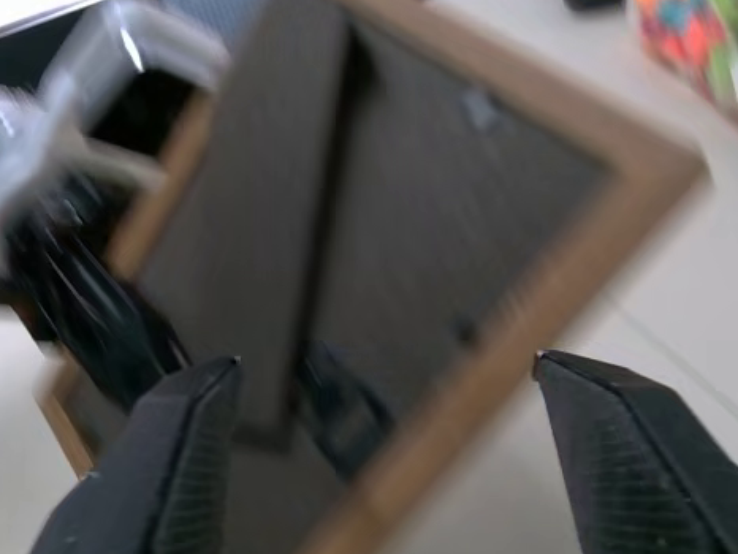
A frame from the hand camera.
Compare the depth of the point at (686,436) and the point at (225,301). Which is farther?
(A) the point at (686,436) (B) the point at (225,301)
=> (B)
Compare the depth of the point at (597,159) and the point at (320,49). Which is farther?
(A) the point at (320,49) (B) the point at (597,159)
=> (A)
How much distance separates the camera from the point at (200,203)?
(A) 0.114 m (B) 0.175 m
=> (B)
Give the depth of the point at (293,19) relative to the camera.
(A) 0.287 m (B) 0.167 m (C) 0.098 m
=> (B)
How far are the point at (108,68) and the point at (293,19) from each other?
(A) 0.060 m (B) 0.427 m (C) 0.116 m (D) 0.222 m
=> (A)
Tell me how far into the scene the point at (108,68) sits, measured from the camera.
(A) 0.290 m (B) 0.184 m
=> (B)
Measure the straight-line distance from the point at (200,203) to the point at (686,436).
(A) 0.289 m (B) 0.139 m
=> (B)
